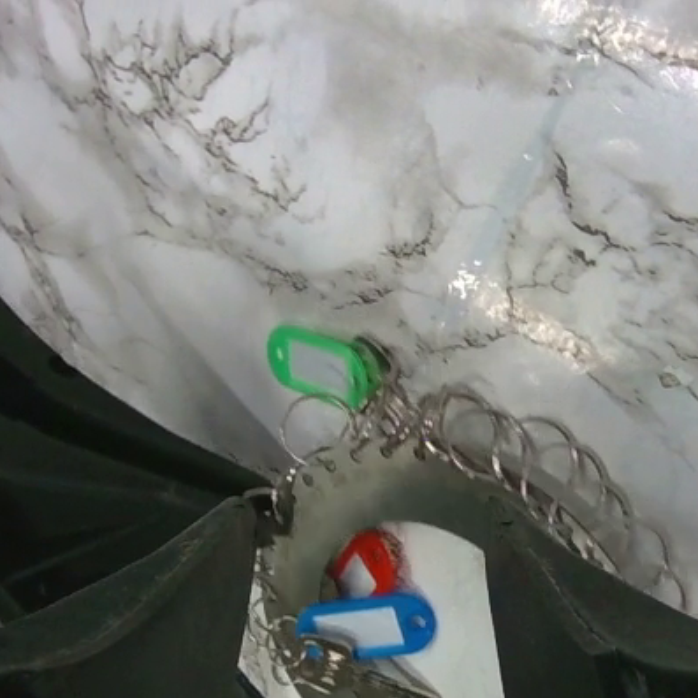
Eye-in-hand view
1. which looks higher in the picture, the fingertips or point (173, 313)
point (173, 313)
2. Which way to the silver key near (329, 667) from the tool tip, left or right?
left
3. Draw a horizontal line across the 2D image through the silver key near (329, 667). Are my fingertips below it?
no
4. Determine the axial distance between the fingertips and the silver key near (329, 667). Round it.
1 cm
